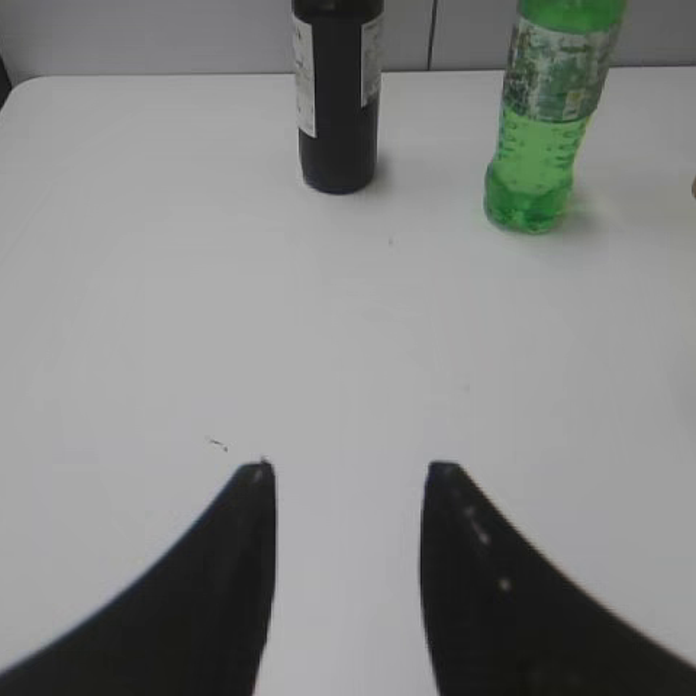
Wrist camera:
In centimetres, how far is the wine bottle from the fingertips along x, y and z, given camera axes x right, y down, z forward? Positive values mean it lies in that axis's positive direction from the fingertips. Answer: -0.1, -19.2, 35.2
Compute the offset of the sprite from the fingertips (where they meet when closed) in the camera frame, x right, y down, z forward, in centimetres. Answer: 12.4, -15.5, 31.3
